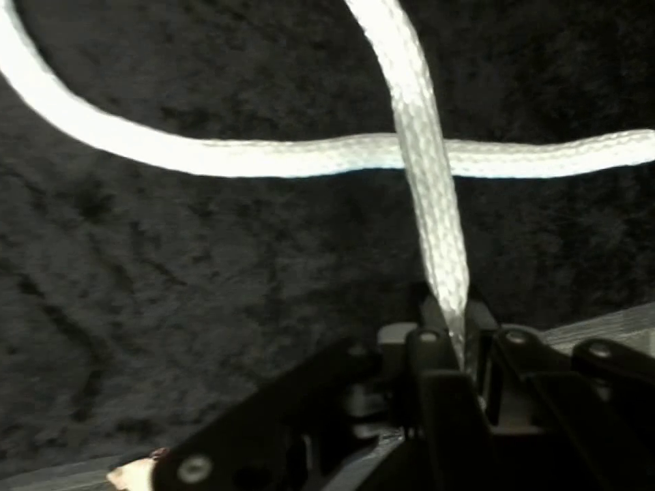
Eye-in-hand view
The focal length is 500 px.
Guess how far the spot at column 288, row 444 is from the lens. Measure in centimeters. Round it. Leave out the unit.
9
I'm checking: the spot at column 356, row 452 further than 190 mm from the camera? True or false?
False
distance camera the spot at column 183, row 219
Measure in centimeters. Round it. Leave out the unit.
22
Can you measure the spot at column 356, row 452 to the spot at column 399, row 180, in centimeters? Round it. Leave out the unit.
12
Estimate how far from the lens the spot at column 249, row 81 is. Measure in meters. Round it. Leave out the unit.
0.20
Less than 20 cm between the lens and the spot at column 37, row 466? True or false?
False
